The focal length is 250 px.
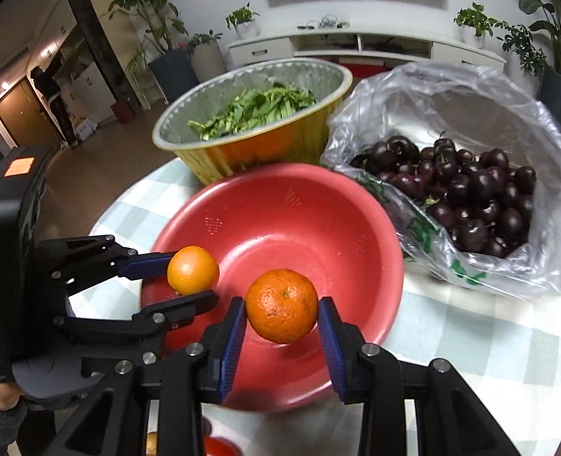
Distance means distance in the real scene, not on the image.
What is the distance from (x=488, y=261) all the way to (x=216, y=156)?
237mm

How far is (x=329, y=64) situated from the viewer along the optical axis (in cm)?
26.9

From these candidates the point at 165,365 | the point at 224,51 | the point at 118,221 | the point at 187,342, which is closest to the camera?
the point at 165,365

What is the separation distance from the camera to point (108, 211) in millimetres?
358

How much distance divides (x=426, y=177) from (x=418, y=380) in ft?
0.733

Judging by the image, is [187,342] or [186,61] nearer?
[187,342]

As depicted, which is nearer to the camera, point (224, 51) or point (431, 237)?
point (431, 237)

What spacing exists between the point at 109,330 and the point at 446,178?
0.966 ft

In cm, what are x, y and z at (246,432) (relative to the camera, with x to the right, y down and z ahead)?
(-2.7, 15.7, 13.8)

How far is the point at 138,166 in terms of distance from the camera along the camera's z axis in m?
1.532

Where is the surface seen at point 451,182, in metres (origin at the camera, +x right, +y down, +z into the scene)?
(0.165, -0.047, 0.192)

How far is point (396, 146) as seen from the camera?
227mm

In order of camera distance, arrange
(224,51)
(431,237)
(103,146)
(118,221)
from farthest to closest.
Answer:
(103,146)
(224,51)
(118,221)
(431,237)

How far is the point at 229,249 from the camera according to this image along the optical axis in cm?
23.8

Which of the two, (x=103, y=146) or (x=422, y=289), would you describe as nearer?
(x=422, y=289)

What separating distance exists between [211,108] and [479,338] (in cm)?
45.0

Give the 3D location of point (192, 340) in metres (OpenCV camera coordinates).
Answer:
(-0.069, 0.087, 0.168)

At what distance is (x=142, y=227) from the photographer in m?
0.303

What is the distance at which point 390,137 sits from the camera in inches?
9.25

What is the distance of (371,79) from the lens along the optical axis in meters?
0.185

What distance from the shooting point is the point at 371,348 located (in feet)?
0.246

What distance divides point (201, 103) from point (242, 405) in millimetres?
385

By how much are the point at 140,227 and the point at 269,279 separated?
268 mm
